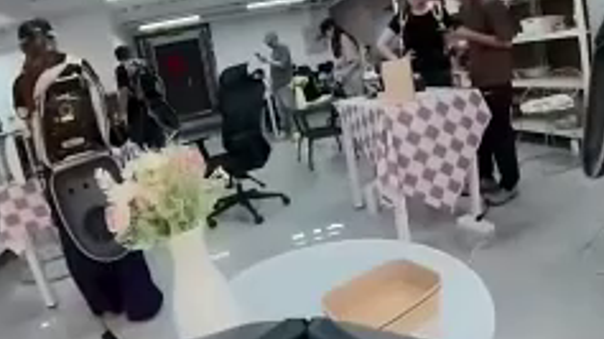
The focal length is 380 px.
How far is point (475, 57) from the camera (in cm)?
213.9
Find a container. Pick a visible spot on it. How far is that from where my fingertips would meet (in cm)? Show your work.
Where the fingertips would meet: at (281, 314), depth ≈ 10.7 cm
Container: at (383, 291), depth ≈ 56.7 cm
Ahead = object depth − fingertip depth = 56.7 − 10.7 = 46.0 cm
Right of the fingertips ≈ 12.8 cm
Down from the fingertips ≈ 19.3 cm
Total distance = √(ahead² + right² + down²) = √(46.0² + 12.8² + 19.3²) = 51.5 cm
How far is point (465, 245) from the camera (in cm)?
184.6
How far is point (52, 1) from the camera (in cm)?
476.6
